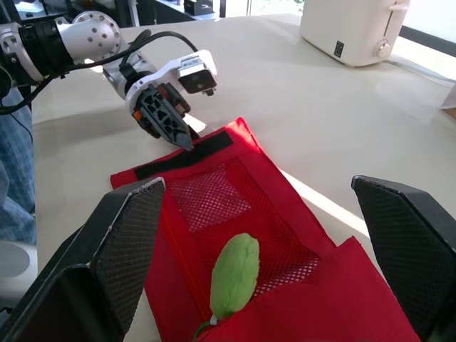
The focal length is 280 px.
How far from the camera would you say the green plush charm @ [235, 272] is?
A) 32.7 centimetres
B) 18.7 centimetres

B

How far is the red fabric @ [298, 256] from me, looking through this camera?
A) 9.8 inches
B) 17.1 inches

A

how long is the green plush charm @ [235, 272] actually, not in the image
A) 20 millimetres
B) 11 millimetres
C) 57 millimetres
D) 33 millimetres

C

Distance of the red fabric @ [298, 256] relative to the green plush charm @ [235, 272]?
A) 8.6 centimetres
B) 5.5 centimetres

A

